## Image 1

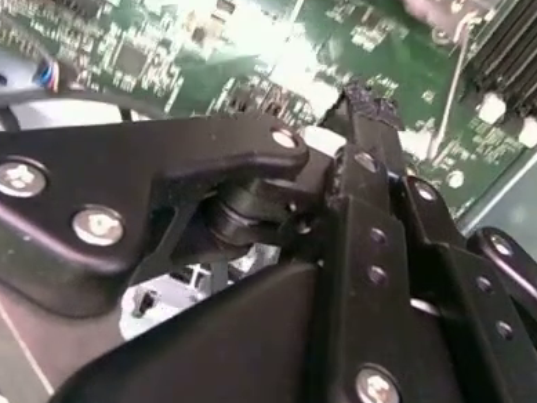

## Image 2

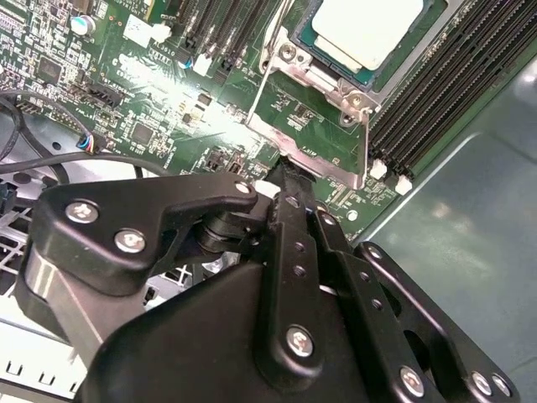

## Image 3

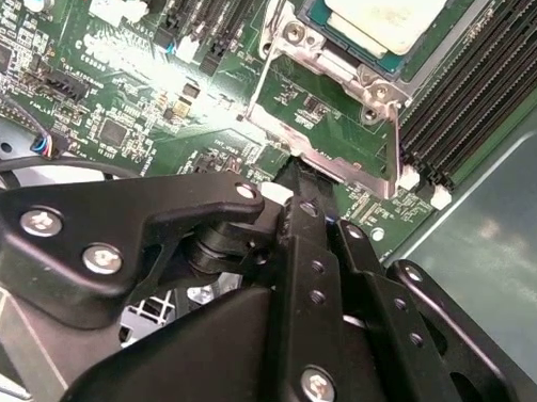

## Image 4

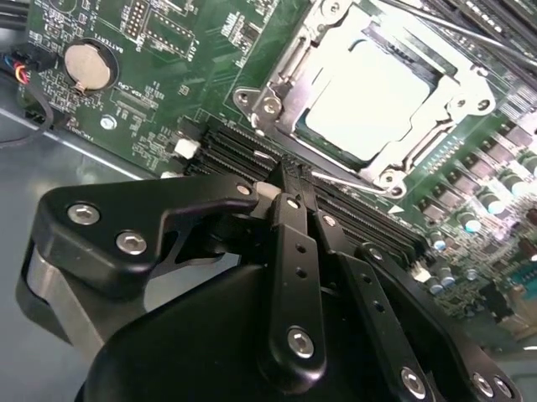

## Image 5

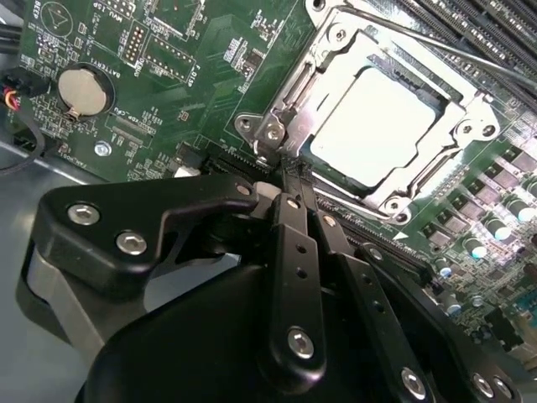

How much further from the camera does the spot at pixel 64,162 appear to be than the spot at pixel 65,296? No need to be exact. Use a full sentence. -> Subtracting the depth of the spot at pixel 65,296 from that of the spot at pixel 64,162 gives 4 inches.
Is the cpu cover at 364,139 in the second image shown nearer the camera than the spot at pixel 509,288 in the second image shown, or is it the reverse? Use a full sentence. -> Comparing the cpu cover at 364,139 in the second image shown with the spot at pixel 509,288 in the second image shown, the nearer to the camera is the cpu cover at 364,139 in the second image shown.
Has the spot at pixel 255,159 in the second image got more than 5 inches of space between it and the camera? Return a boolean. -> true
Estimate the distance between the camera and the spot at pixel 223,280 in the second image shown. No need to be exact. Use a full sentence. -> The depth of the spot at pixel 223,280 in the second image shown is 3 inches.
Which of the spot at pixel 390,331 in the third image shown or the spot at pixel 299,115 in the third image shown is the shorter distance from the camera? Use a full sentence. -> Between the spot at pixel 390,331 in the third image shown and the spot at pixel 299,115 in the third image shown, the one that comes first in depth is the spot at pixel 390,331 in the third image shown.
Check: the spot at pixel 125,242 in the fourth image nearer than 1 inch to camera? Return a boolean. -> false
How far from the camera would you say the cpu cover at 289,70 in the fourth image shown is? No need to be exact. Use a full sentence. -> From where the picture was taken, the cpu cover at 289,70 in the fourth image shown is about 6 inches away.
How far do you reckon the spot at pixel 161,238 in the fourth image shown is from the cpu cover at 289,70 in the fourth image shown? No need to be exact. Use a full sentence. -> From the spot at pixel 161,238 in the fourth image shown to the cpu cover at 289,70 in the fourth image shown it is 4 inches.
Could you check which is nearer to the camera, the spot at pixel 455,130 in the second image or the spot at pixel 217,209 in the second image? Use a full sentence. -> Of the spot at pixel 455,130 in the second image and the spot at pixel 217,209 in the second image, the camera is closer to the spot at pixel 217,209 in the second image.
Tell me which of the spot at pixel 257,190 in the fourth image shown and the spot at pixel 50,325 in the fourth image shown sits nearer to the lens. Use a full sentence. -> Between the spot at pixel 257,190 in the fourth image shown and the spot at pixel 50,325 in the fourth image shown, the one more in the foreground is the spot at pixel 50,325 in the fourth image shown.
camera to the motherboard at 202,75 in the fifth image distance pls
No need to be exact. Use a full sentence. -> The motherboard at 202,75 in the fifth image is at a depth of 6 inches.
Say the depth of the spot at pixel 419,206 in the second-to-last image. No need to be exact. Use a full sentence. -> The spot at pixel 419,206 in the second-to-last image lies at roughly 7 inches from the camera.
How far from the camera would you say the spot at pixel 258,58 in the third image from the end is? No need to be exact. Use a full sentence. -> The spot at pixel 258,58 in the third image from the end is at a depth of 7 inches.
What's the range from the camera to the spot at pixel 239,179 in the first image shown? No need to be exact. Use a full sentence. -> As far as I can tell, the spot at pixel 239,179 in the first image shown is 4 inches from the camera.
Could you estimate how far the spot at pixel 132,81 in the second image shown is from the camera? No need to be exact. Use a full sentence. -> The picture puts the spot at pixel 132,81 in the second image shown at a depth of 7 inches.
